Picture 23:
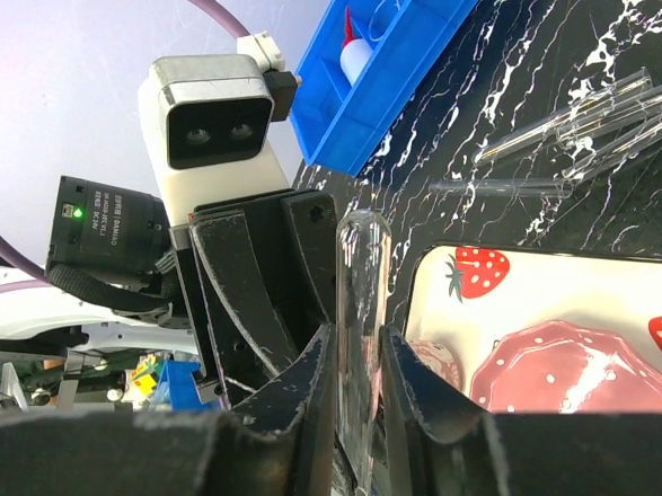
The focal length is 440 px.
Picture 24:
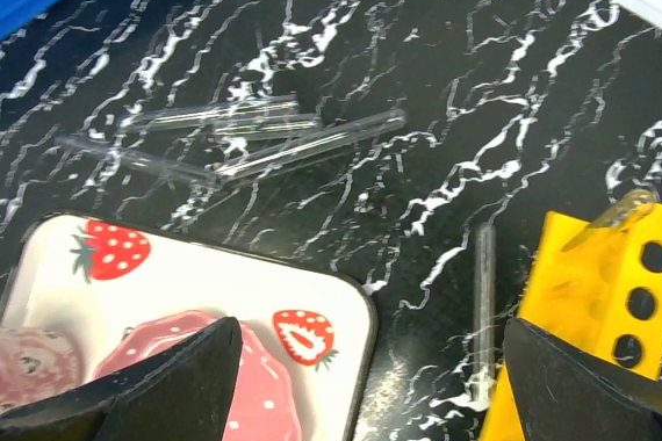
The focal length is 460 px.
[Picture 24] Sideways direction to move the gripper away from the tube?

right

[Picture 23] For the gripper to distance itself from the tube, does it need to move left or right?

left

